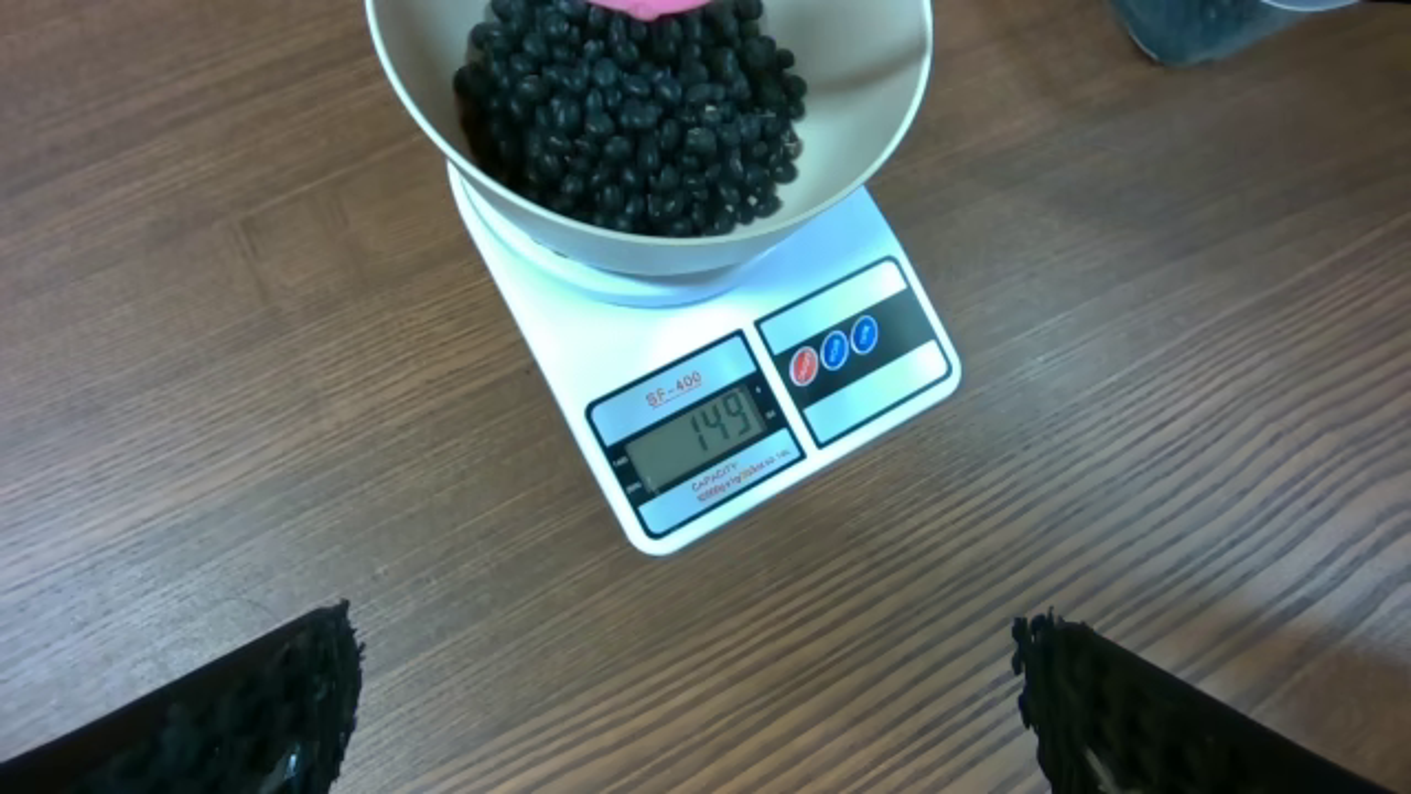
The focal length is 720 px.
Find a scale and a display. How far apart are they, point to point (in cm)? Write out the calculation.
Scale: at (737, 371), depth ≈ 27.4 cm
Display: at (722, 422), depth ≈ 27.2 cm
Offset in the image plane ≈ 2.0 cm
Depth offset = 27.4 - 27.2 = 0.2 cm
Total distance = √(offset in the image plane² + depth offset²) = √(2.0² + 0.2²) = 2.0 cm
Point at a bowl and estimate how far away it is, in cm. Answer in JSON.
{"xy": [860, 40], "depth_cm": 25.4}
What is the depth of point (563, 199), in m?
0.241
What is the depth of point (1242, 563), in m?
0.312
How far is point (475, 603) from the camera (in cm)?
26.1
